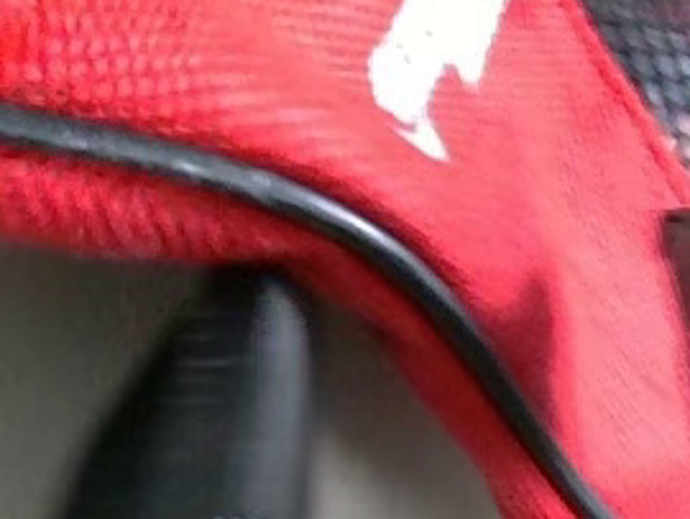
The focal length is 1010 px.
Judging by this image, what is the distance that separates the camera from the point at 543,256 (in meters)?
0.130

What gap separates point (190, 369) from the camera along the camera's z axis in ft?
0.252

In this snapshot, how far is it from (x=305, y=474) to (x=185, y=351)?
0.013m

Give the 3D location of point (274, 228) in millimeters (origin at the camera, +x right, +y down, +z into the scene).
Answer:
(-6, -3, 83)

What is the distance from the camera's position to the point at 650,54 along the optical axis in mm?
173

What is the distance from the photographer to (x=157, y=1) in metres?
0.079

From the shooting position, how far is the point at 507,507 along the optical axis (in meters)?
0.112

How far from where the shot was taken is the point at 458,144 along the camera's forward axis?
0.124m

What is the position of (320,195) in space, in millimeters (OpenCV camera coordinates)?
(-2, -5, 84)

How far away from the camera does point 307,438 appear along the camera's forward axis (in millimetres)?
78

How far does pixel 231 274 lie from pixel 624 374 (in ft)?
0.242

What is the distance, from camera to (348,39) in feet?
0.355

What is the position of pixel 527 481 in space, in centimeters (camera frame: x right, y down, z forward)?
(1.9, 2.3, 10.9)

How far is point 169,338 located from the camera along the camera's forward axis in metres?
0.079
